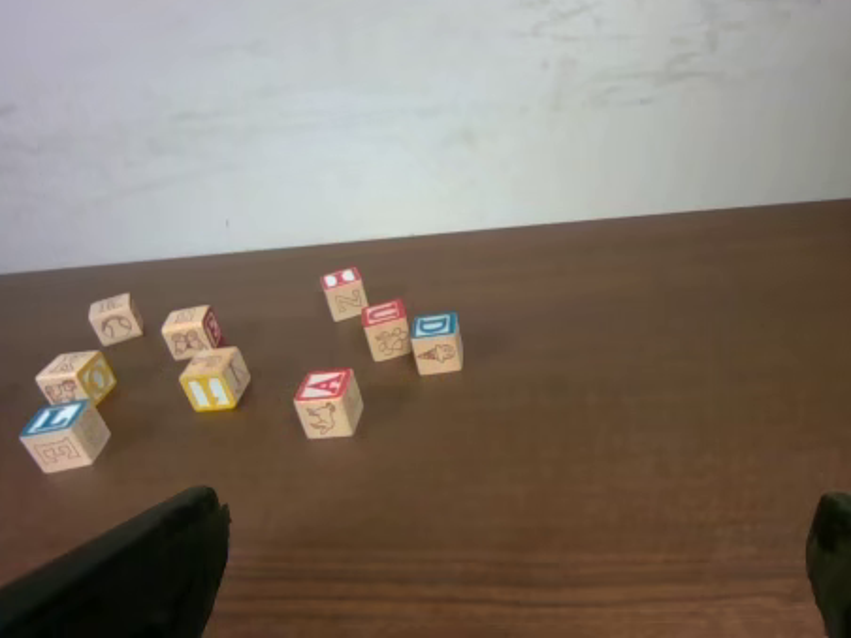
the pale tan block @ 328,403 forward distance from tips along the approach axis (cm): 23.6
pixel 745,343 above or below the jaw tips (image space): above
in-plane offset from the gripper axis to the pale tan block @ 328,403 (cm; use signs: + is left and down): 11.4, 14.0
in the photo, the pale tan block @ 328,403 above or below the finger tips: above
